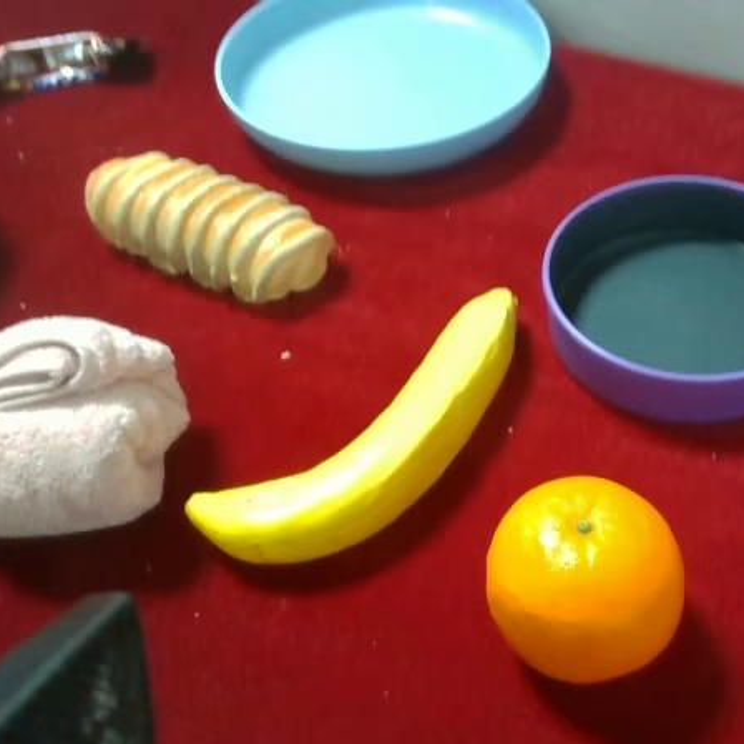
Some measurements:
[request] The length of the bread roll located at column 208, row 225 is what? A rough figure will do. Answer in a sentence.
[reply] It's about 14 cm long.
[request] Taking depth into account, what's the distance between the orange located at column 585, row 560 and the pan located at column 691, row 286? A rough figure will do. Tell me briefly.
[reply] About 22 cm apart.
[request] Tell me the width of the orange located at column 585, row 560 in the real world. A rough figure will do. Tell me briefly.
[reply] Just about 7 cm.
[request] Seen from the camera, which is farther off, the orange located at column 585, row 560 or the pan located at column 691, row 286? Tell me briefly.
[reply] The pan, I'd say.
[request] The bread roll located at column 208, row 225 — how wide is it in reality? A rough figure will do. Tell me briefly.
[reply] Just about 6 cm.
